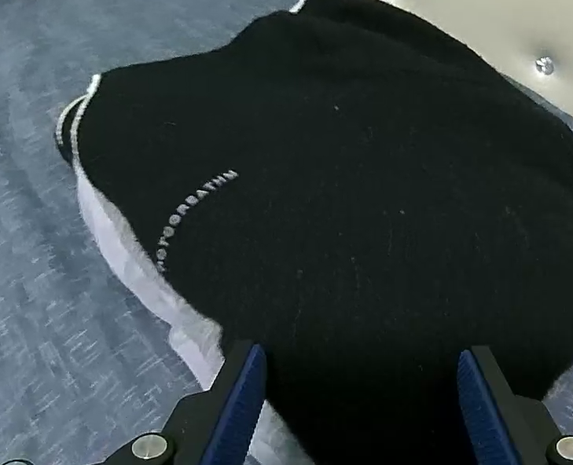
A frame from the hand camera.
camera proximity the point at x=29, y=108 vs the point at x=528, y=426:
the point at x=528, y=426
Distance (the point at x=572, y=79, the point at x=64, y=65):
52.4 cm
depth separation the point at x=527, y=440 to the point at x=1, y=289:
22.8 cm
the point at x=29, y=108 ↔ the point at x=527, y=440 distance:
48.9 cm
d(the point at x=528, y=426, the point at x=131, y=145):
21.4 cm
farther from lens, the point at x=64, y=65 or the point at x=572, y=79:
the point at x=64, y=65
